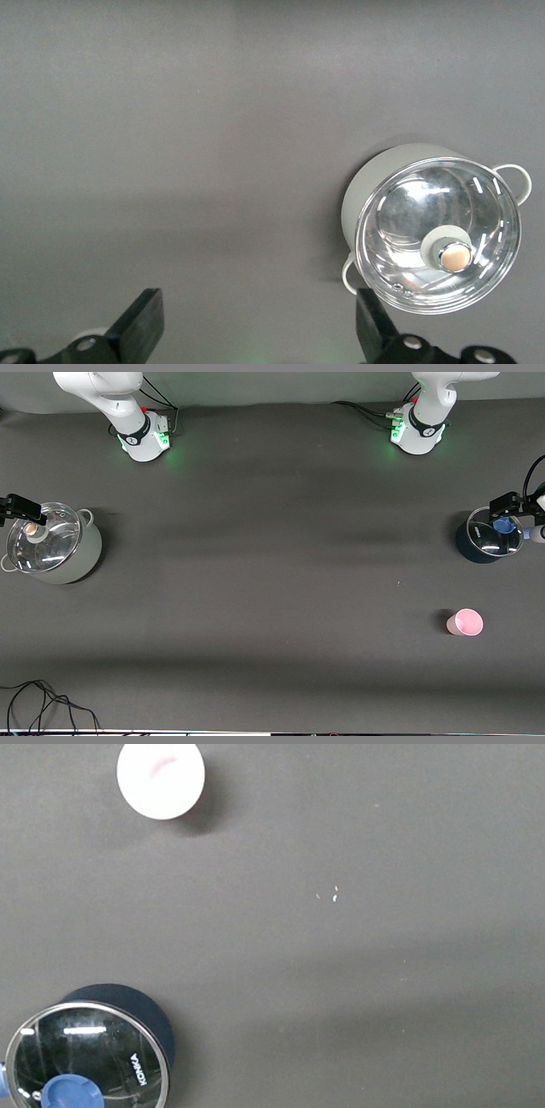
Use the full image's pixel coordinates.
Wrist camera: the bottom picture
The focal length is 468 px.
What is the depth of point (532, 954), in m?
0.53
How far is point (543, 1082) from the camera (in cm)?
57.8
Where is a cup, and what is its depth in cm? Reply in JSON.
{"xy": [162, 771], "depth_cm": 41.4}
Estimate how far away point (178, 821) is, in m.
0.49
